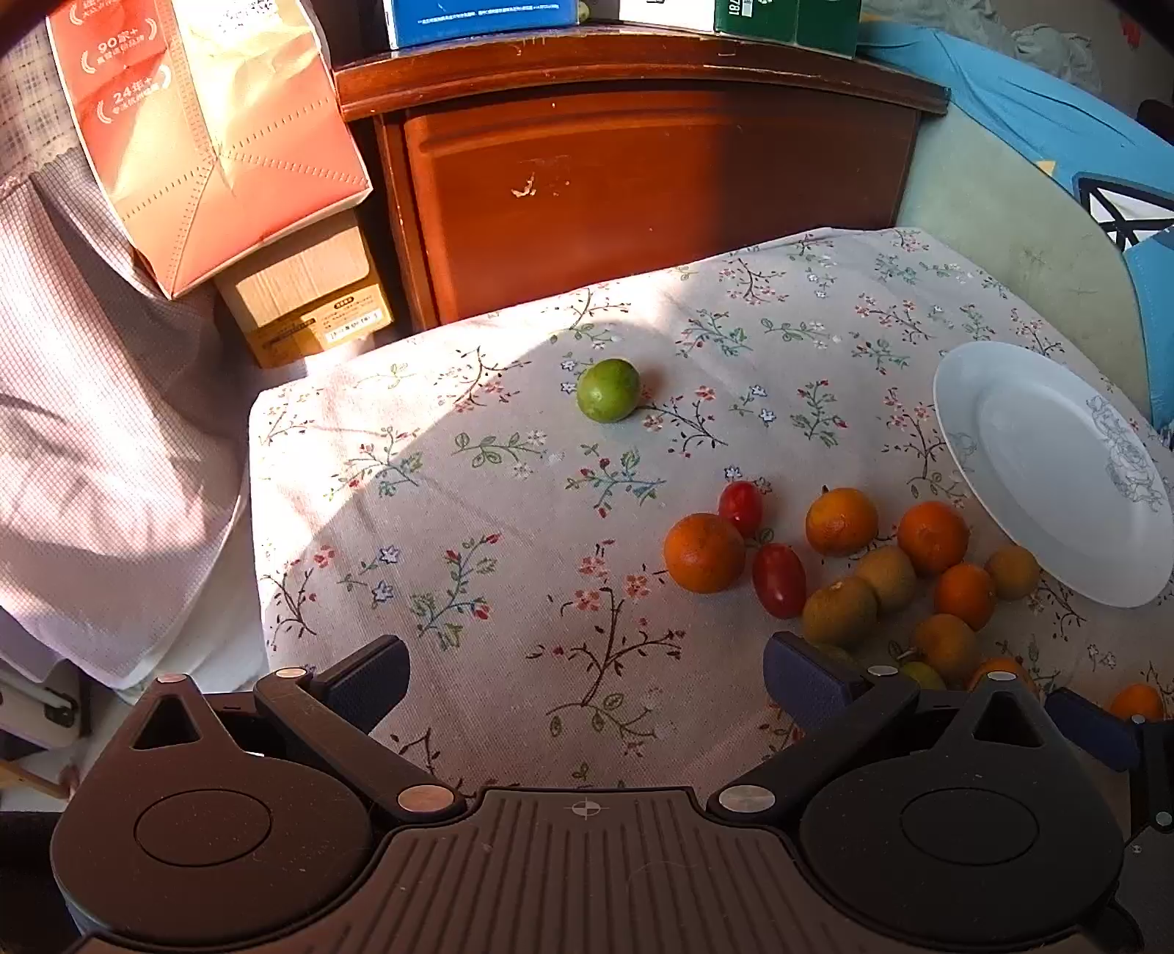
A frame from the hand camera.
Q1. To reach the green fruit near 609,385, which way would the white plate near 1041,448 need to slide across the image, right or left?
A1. left

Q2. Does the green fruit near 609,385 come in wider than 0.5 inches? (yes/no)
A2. yes

